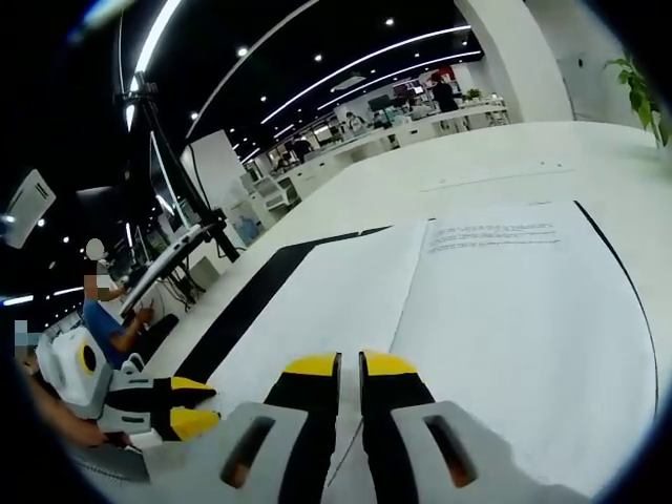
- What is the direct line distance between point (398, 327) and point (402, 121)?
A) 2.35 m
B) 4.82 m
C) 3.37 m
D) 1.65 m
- C) 3.37 m
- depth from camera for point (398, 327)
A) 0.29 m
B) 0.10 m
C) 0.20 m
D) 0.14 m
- D) 0.14 m
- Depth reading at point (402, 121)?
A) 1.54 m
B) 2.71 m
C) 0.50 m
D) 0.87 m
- B) 2.71 m
